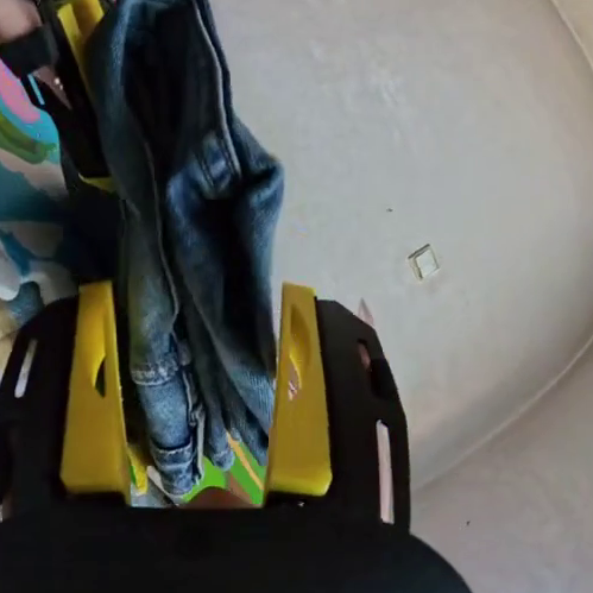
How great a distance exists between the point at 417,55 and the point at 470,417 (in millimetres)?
1910

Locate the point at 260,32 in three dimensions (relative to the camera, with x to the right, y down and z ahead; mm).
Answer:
(-78, -1131, 1191)

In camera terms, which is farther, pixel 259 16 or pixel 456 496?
pixel 456 496

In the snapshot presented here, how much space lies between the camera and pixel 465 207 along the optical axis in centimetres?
151.7

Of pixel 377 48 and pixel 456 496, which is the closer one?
pixel 377 48

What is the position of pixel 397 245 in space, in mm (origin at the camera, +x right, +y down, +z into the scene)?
(461, -222, 1506)

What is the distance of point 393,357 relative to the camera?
1624mm

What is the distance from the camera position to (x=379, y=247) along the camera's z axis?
1494 mm

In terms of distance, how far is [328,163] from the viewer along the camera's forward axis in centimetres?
137.1

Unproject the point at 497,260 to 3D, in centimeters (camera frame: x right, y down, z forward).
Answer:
(104.6, -16.9, 161.8)

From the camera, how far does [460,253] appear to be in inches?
61.85

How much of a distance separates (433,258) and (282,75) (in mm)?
1045

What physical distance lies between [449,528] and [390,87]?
231.0 centimetres

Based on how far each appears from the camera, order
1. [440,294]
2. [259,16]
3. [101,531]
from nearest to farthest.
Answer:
[101,531], [259,16], [440,294]

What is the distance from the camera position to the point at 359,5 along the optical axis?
1222 millimetres

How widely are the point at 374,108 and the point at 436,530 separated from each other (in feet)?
7.352

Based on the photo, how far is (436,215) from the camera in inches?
59.20

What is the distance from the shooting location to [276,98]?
1272 millimetres

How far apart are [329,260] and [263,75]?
2.757ft

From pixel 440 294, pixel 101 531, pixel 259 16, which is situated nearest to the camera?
pixel 101 531

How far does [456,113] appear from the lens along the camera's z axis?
1.405m

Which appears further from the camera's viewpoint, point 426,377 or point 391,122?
point 426,377

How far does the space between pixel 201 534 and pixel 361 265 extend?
4.908 ft
